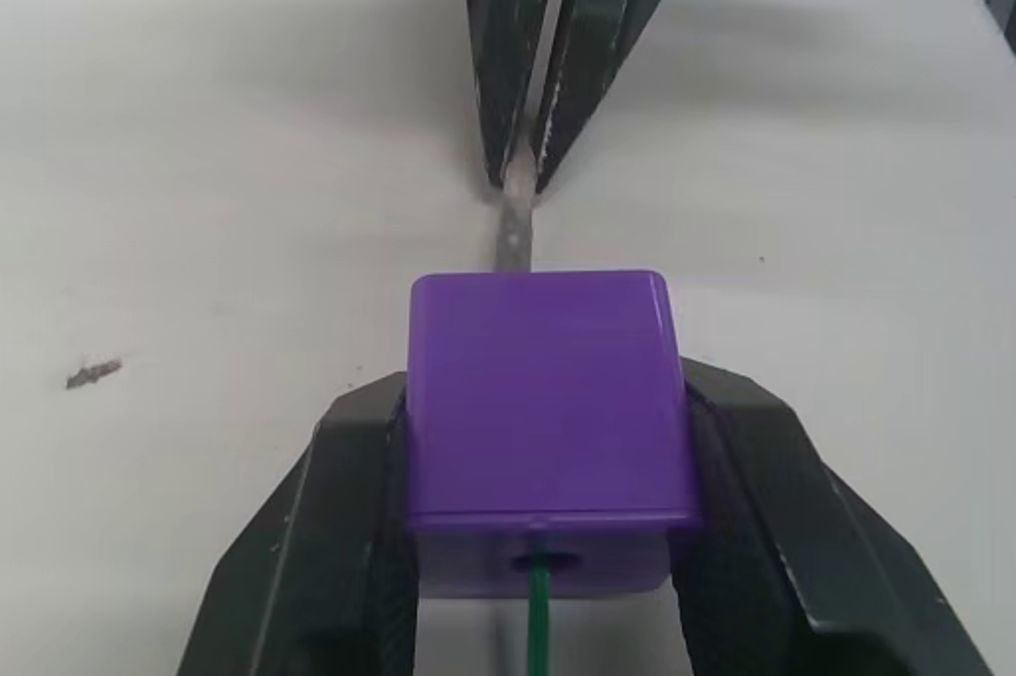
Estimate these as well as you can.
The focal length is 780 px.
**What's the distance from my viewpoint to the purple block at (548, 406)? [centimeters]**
7.9 cm.

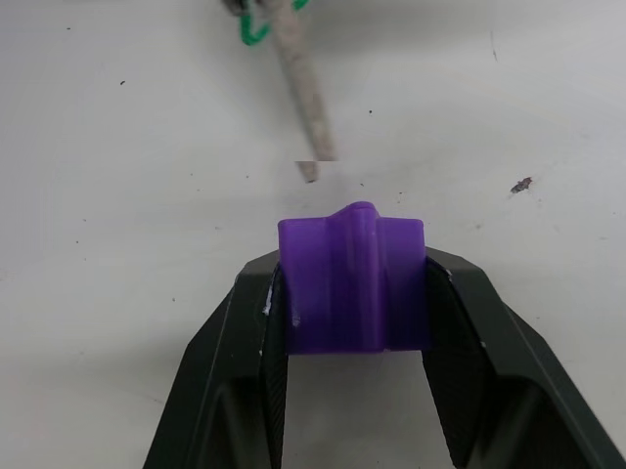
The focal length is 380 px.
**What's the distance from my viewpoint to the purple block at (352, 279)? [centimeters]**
7.8 cm.

